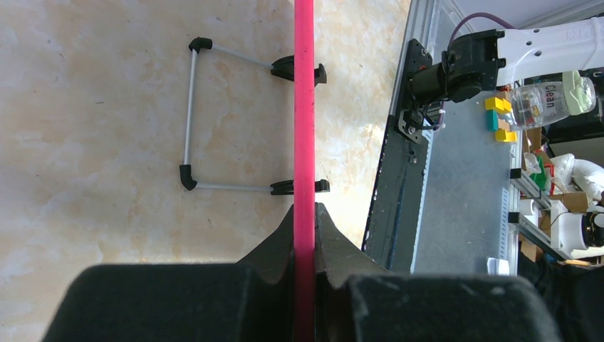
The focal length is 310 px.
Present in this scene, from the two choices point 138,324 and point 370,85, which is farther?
point 370,85

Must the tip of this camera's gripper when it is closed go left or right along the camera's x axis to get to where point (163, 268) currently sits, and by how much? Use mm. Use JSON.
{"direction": "left", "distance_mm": 16}

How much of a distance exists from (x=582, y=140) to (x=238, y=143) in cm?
466.5

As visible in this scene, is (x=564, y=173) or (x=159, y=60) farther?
(x=564, y=173)

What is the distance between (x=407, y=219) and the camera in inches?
20.44

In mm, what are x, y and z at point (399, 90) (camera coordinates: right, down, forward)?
(164, -142, 546)

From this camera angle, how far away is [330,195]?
420 mm

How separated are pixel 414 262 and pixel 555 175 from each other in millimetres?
3009

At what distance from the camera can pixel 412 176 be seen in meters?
0.54

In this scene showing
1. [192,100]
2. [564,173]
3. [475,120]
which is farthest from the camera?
[564,173]

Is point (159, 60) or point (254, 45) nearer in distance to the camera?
point (159, 60)

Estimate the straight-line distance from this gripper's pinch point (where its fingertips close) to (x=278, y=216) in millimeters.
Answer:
222

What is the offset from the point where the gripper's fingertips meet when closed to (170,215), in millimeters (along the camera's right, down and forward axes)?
(-129, 23, 141)

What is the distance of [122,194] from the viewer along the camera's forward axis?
0.27m

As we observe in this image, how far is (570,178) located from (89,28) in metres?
3.57

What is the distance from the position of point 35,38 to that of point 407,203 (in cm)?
50.4

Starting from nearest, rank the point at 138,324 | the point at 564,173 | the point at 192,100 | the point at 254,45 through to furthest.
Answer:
1. the point at 138,324
2. the point at 192,100
3. the point at 254,45
4. the point at 564,173

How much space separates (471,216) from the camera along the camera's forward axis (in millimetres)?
669

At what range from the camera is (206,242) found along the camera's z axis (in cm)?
30.9

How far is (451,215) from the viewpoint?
61.3cm

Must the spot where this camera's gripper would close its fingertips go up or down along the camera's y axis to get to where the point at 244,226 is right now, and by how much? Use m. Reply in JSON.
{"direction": "down", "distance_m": 0.041}

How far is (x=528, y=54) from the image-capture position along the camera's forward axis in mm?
414

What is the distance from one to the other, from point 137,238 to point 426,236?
46.1 cm

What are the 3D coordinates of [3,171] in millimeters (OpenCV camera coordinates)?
(-221, 0, 221)

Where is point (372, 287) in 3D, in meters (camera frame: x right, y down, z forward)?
(0.009, 0.015, 0.040)

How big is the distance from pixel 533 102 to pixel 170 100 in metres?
0.89

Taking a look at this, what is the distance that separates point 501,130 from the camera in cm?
78.9
